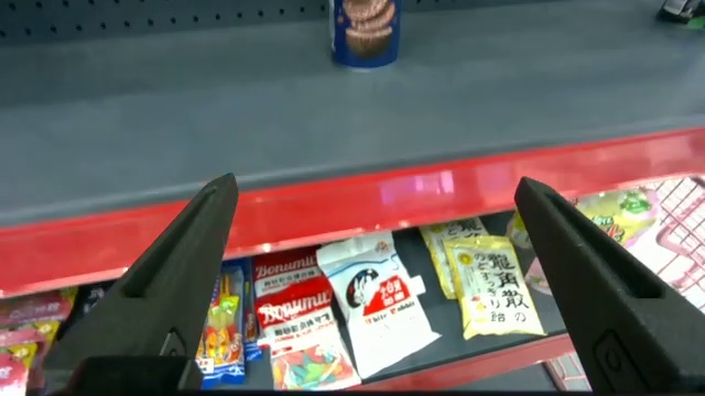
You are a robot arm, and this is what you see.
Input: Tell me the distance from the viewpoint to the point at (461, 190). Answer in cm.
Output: about 24.5 cm
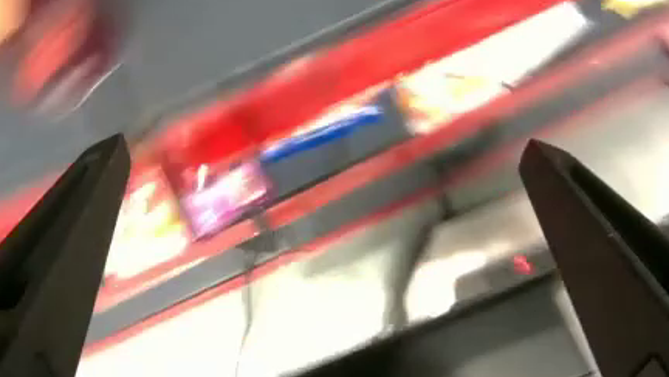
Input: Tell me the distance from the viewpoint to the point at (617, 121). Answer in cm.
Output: about 121.7 cm
